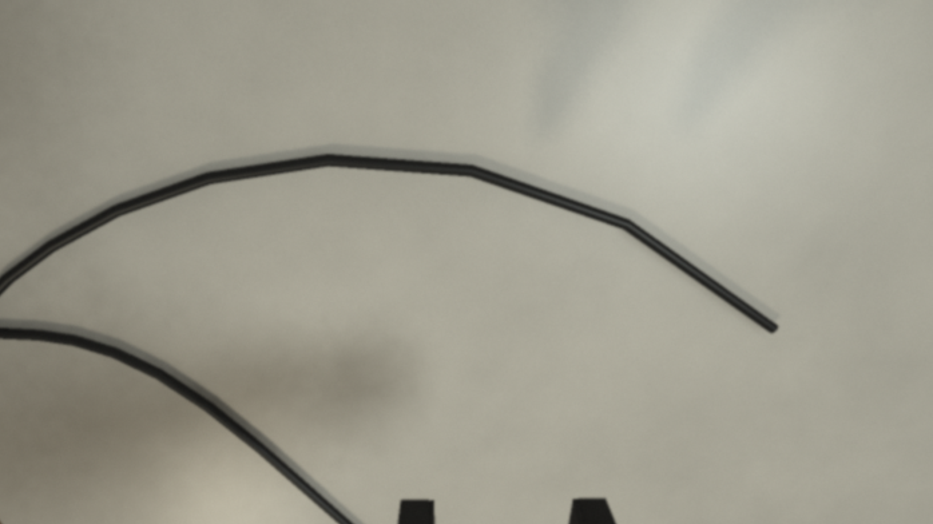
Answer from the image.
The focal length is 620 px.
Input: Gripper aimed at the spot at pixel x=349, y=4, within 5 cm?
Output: No
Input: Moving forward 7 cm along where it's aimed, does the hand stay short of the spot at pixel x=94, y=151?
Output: Yes
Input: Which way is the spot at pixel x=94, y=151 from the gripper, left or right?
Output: Should be left.
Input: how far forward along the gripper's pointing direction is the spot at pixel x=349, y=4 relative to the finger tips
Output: The spot at pixel x=349, y=4 is 0.100 m ahead.
